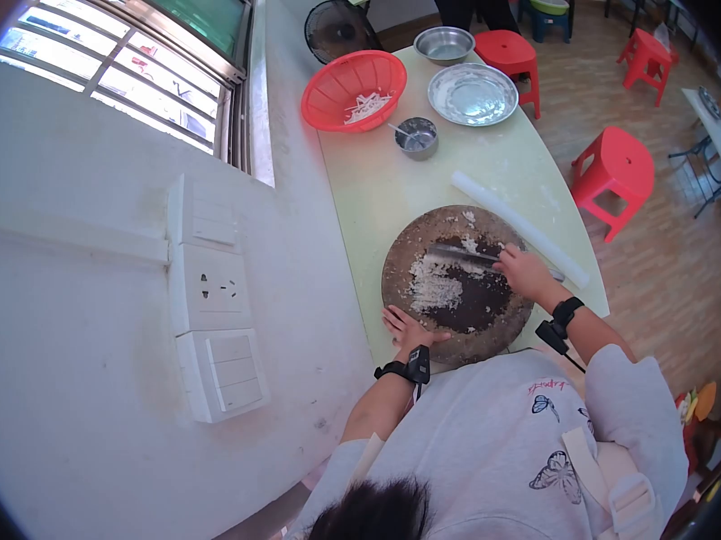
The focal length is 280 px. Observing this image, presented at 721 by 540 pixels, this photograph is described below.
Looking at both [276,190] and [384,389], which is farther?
[276,190]

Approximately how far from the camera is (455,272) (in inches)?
21.94

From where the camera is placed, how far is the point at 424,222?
1.968 ft

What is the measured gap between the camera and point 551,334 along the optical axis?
0.360 meters

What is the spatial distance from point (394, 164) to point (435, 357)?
1.570 feet

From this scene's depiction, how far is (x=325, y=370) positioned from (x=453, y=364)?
27.0 cm

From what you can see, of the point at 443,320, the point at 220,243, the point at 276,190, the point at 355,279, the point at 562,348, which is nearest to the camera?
the point at 220,243

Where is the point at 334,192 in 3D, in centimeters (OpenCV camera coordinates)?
(-7.2, -21.6, 74.5)

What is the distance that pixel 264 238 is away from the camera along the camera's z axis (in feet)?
1.271

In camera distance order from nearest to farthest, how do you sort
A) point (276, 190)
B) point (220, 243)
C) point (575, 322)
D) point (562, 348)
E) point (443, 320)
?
point (220, 243) < point (575, 322) < point (562, 348) < point (276, 190) < point (443, 320)

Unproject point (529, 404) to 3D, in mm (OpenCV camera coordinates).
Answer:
(159, 125, 199)

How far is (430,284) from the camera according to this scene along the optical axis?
57.0 cm

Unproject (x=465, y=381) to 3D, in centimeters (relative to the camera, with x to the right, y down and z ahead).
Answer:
(14.9, 15.6, 34.7)

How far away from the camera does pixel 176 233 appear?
0.232 m

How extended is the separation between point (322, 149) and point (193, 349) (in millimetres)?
718

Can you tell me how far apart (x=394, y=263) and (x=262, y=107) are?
1.592 ft

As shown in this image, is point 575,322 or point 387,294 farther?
point 387,294

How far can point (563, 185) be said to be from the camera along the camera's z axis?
49.8 centimetres

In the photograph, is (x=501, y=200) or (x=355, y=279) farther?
(x=355, y=279)

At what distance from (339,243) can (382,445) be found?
506 millimetres

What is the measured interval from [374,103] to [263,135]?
378 mm

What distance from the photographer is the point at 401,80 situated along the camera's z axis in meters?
0.578

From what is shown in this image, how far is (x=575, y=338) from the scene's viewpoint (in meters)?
0.307
